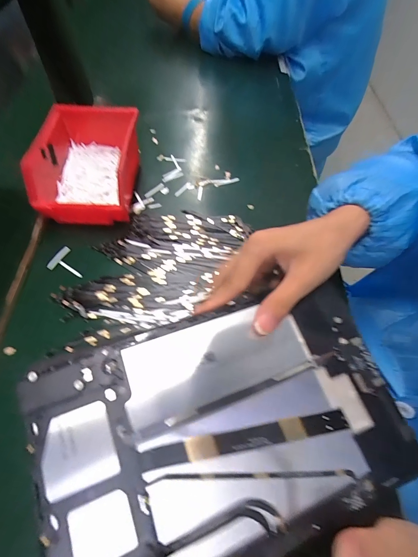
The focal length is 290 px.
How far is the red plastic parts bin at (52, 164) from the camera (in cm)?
36.2
